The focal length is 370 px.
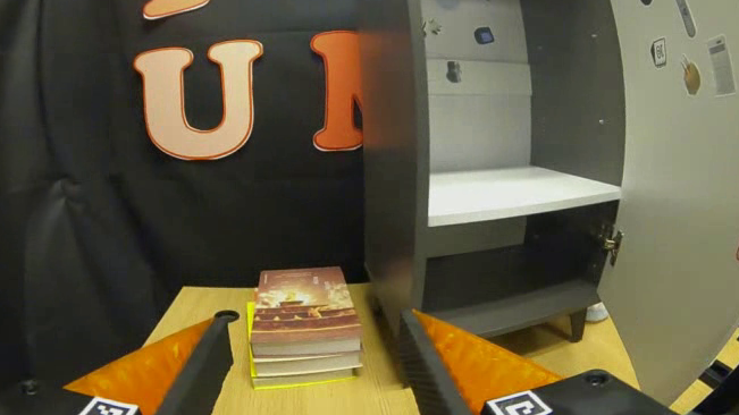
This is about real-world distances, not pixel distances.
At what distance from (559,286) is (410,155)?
1.383 feet

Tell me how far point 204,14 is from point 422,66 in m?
0.701

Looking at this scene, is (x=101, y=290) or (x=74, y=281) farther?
(x=101, y=290)

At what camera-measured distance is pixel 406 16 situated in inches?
14.13

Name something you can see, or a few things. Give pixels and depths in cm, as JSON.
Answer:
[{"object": "small grey cabinet", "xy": [490, 119], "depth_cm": 72.9}]

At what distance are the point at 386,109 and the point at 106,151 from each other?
78.8cm

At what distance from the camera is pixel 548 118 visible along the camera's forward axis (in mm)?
691

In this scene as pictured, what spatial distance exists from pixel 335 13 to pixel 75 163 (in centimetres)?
83.4

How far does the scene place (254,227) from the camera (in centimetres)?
89.8

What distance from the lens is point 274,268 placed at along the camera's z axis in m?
0.945

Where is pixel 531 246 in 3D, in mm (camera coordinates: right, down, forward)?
(374, 111, 774)

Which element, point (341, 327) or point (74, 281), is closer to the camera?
point (341, 327)

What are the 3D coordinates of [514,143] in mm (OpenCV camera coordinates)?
(329, -149, 754)

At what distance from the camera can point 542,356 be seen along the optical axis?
0.587 meters

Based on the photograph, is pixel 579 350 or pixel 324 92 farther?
pixel 324 92

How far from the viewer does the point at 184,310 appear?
77.4cm

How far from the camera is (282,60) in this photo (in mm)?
795

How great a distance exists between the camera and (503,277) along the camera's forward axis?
0.654m
